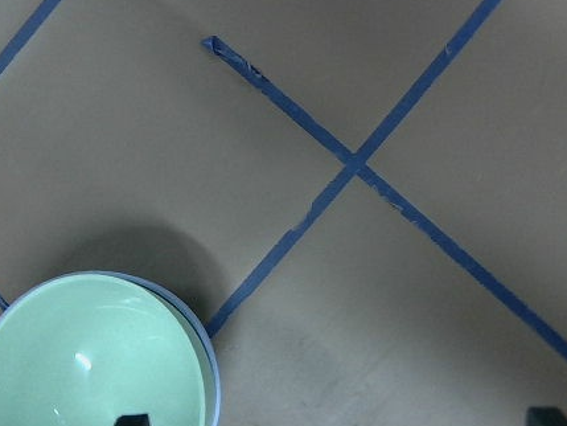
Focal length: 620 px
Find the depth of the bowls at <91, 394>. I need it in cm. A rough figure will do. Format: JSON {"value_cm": 43}
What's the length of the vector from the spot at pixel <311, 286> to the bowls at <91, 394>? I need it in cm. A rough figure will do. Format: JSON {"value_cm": 17}
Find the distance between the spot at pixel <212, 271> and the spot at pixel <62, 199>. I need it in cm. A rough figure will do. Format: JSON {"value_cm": 12}
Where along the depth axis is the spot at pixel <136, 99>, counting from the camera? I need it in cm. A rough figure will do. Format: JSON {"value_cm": 43}
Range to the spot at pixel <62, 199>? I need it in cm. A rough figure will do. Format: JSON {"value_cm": 44}
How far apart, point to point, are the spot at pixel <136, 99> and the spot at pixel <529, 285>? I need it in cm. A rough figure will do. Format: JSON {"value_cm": 30}
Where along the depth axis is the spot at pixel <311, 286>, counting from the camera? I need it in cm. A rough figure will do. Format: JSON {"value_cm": 43}
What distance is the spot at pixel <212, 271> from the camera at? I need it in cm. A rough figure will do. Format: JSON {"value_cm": 44}
